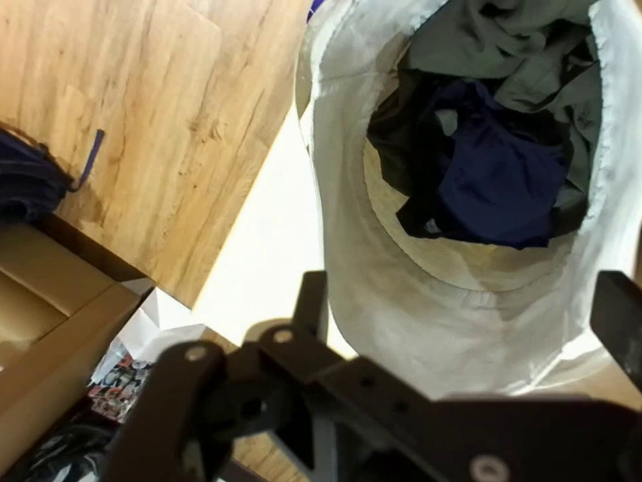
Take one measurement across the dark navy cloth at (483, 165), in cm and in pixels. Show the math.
True span ≈ 20.5 cm
Opposite edges: (415, 152), (564, 182)
Span in the image = sqrt((564 - 415)^2 + (182 - 152)^2) = 152 px
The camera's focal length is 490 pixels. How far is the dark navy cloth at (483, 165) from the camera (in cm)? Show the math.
Distance from the camera = focal length * true span / span in the image = 490 * 20.5 / 152 = 66.1 cm
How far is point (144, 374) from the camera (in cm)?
171.9
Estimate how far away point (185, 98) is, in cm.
140.6
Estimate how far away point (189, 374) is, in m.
0.100
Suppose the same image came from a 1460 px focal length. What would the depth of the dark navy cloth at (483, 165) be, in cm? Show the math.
Distance from the camera = focal length * true span / span in the image = 1460 * 20.5 / 152 = 196.9 cm
